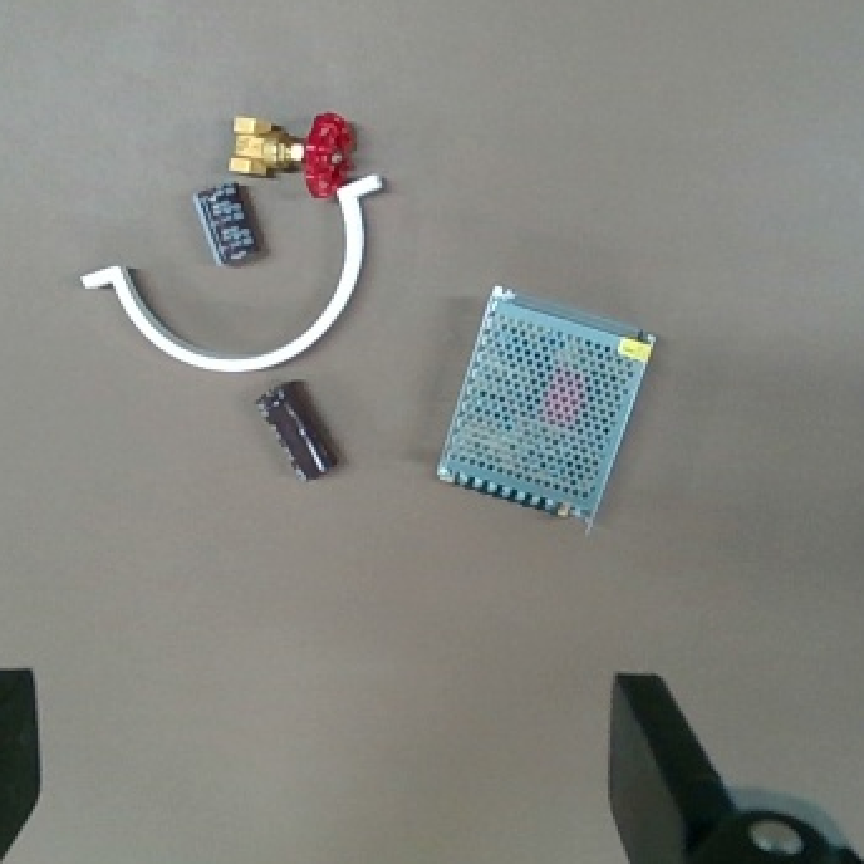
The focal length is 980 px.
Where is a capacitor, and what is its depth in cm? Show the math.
Position in the image: (297, 430)
Opposite edges: (275, 385), (320, 475)
Size in pixels = √((320 - 275)² + (475 - 385)²) = 101 px
Physical size ≈ 6.4 cm
Depth = focal length × physical size / size in pixels = 980 × 6.4 / 101 = 62.1 cm
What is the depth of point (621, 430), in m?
0.590
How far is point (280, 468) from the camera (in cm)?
64.7
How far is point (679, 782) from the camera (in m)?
0.117
